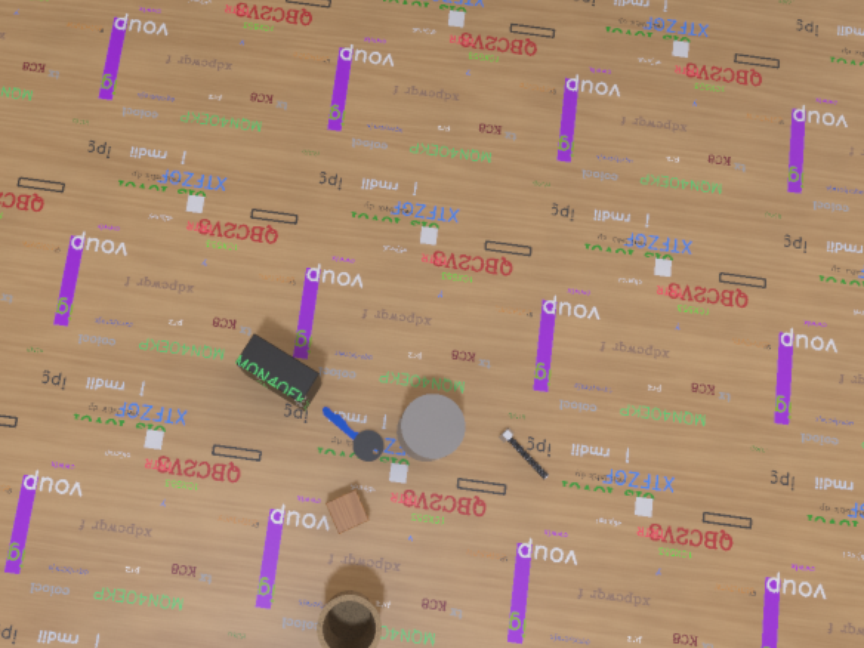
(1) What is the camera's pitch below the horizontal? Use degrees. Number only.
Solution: 79
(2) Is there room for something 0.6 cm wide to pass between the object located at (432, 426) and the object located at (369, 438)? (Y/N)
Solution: Y.
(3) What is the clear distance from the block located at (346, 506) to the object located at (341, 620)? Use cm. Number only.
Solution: 3.9
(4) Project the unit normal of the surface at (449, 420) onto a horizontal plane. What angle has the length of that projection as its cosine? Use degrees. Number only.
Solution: 90
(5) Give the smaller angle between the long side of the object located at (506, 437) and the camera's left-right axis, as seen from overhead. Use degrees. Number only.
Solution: 46
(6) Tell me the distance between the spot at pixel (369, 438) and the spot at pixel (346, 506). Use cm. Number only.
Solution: 5.4
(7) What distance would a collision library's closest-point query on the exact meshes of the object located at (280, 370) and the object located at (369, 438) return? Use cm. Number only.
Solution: 1.0
